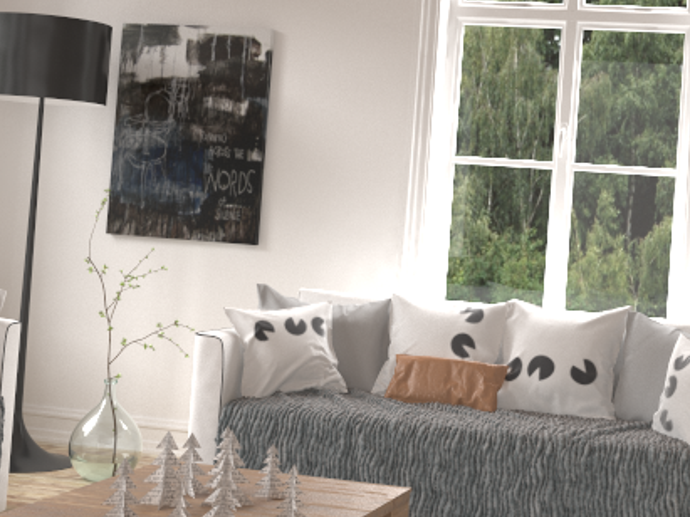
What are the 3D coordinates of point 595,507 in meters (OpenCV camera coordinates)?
(0.79, 0.78, 4.68)

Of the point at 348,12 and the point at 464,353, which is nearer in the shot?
the point at 464,353

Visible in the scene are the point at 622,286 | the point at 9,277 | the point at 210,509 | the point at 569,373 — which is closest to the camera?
the point at 210,509

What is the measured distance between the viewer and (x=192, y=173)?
6.37m

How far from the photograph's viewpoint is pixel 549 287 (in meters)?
6.09

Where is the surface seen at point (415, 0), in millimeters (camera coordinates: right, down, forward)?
(288, -1060, 6078)

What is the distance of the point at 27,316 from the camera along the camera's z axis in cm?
609

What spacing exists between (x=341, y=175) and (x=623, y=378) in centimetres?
164

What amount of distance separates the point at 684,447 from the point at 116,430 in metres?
2.21

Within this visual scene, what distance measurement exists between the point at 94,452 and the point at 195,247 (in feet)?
3.49

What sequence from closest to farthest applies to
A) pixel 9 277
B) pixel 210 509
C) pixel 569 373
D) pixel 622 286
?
pixel 210 509 → pixel 569 373 → pixel 622 286 → pixel 9 277

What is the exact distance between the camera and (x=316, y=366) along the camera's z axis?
5.28m

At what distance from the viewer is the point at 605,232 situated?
19.8ft

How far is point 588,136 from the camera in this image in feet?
19.9

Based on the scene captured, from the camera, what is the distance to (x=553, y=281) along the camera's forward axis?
20.0 ft

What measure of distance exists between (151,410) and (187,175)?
101cm

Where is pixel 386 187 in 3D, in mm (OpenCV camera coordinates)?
(173, -294, 6128)

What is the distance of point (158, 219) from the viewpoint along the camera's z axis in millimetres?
6419

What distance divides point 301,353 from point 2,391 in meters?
1.00

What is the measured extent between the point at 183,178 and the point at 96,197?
1.41 feet

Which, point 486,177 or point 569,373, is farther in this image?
point 486,177

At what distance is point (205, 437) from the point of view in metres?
5.14

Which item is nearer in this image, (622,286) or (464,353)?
(464,353)
